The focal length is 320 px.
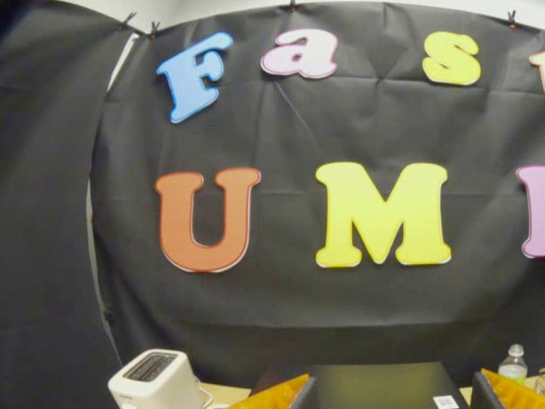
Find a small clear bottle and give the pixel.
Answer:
[514,364]

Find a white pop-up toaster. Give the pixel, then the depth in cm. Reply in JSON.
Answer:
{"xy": [157, 388], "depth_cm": 47.7}

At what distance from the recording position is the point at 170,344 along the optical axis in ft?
2.75

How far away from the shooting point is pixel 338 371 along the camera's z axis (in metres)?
0.49

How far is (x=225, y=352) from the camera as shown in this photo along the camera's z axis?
2.601 feet

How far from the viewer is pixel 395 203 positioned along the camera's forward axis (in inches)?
29.45

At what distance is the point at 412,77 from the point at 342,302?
2.430 ft

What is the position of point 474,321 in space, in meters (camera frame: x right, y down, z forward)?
(0.500, 0.345, 0.635)

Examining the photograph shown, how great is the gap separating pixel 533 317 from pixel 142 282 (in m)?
1.15

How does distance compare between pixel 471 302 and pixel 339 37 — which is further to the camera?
pixel 339 37

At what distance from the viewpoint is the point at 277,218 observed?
0.82 metres

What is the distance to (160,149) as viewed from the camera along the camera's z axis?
94.0 centimetres

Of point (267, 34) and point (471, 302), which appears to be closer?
point (471, 302)

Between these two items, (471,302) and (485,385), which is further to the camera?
(471,302)

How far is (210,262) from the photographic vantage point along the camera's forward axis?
2.758 ft

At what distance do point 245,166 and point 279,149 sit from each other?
10.2 cm

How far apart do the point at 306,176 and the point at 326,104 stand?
240 millimetres

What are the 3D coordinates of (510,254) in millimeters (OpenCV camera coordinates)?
(603, 138, 635)

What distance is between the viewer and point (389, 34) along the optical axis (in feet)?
2.72
